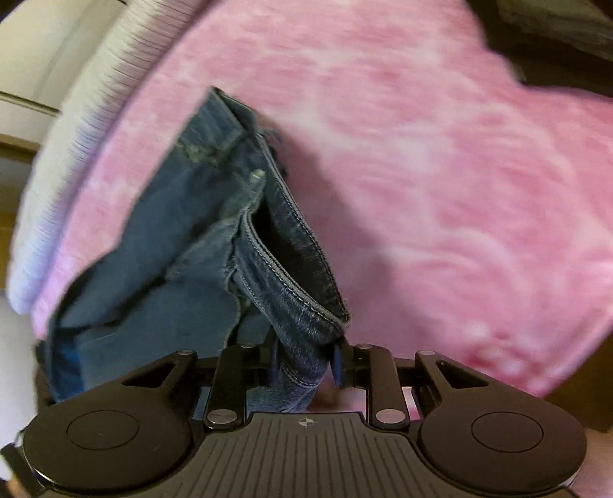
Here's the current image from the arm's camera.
Question: Length of the straight line joining the surface at [385, 117] and the surface at [500, 361]? Tell me briefly.
Answer: Roughly 9.0 inches.

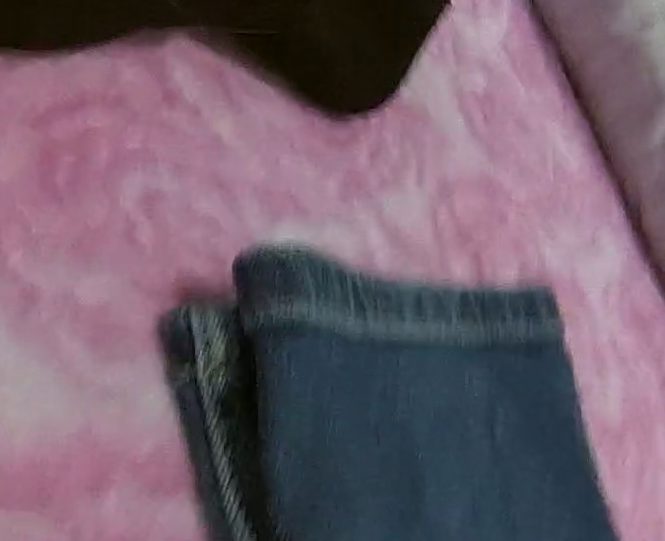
Question: Length of the straight line joining the surface at [346, 517] and the surface at [657, 288]? Tell me briefly.
Answer: Roughly 14.7 inches.

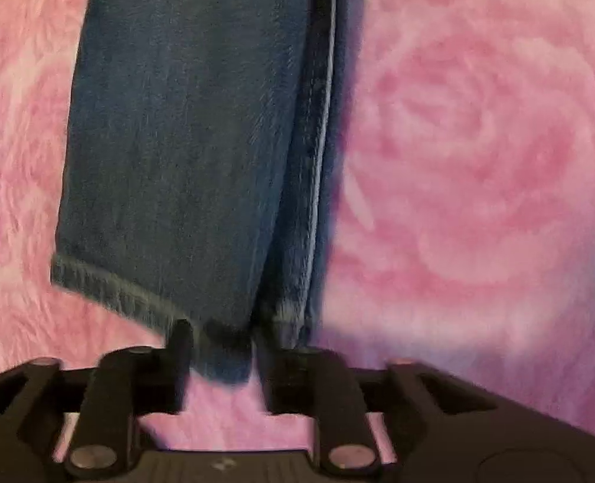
Question: Length of the straight line joining the surface at [216, 426] and the surface at [281, 112]? Tell me briefly.
Answer: Roughly 5.5 inches.

